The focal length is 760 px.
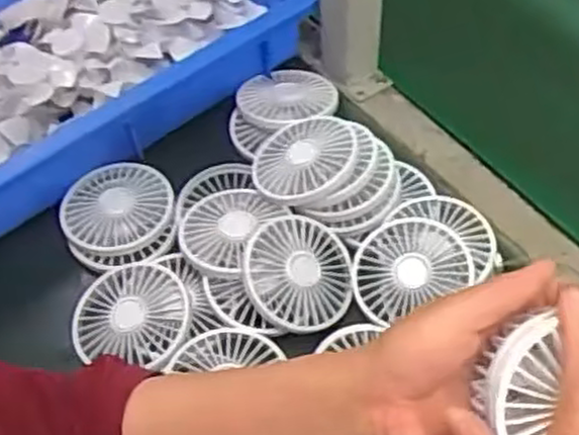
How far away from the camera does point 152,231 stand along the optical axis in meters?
0.610

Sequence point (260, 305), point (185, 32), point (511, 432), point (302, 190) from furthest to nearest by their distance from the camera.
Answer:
point (185, 32), point (302, 190), point (260, 305), point (511, 432)

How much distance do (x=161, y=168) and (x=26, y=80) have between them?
14.3 centimetres

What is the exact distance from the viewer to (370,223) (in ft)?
1.972

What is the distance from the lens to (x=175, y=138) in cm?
68.1

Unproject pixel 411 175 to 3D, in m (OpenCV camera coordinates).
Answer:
(0.102, -0.035, 0.631)

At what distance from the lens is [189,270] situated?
0.598 meters

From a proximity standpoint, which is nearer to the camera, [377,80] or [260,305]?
[260,305]

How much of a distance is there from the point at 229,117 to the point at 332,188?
0.148 meters

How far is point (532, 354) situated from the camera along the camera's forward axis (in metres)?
0.367

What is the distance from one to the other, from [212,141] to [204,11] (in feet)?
0.422

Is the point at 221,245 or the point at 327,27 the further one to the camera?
the point at 327,27

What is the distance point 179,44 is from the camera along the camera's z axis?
2.231ft

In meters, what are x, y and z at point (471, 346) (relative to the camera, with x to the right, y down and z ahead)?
(0.092, 0.065, 0.379)

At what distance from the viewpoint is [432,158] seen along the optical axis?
65.6 centimetres

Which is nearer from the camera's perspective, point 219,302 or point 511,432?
point 511,432

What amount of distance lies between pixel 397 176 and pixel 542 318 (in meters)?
0.257

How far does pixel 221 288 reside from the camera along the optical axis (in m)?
0.579

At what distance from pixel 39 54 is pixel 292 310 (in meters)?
0.333

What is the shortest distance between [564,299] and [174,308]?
0.984ft

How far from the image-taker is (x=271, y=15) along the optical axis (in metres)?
0.666

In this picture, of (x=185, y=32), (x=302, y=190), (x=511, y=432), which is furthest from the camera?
(x=185, y=32)

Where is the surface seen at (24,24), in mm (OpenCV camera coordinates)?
(-252, -183, 734)
